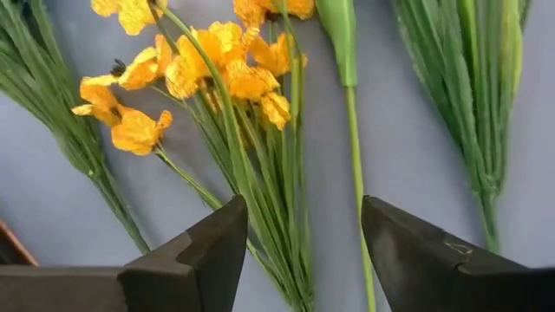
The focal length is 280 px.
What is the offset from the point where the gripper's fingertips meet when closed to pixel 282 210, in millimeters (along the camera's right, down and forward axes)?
(-9, 7, 35)

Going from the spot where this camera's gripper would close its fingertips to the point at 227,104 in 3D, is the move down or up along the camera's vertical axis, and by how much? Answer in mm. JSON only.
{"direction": "up", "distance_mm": 44}

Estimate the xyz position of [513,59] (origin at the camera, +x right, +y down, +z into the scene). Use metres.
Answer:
(0.105, -0.045, 0.125)

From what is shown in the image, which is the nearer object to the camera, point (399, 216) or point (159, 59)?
point (399, 216)

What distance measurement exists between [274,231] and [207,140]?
0.058 meters

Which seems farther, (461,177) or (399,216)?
(461,177)

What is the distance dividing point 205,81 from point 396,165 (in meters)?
0.105

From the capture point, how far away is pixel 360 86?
0.143 m

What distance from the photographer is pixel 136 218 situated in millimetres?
177

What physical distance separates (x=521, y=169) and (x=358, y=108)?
0.086 m

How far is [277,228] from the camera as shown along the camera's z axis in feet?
0.479

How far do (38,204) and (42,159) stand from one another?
0.032 meters

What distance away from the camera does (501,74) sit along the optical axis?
12.7cm

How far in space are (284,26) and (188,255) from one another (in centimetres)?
11.9

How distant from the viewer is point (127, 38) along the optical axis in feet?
0.517

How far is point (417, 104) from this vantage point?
0.140m

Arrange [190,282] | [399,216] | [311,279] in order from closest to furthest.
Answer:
[190,282] < [399,216] < [311,279]

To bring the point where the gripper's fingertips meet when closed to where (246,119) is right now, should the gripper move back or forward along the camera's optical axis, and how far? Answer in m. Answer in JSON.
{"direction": "forward", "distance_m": 0.025}

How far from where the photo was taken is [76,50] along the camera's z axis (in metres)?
0.164

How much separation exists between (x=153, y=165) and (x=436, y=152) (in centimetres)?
15.8

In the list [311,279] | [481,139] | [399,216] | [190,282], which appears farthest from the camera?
[311,279]

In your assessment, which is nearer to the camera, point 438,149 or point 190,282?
point 190,282

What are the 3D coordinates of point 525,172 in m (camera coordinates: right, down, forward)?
(0.123, 0.007, 0.138)

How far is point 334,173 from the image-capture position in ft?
0.501

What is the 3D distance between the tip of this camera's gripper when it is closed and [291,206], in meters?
0.035

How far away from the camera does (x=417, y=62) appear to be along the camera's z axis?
0.133 meters

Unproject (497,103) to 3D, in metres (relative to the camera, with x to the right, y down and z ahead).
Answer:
(0.102, -0.026, 0.130)
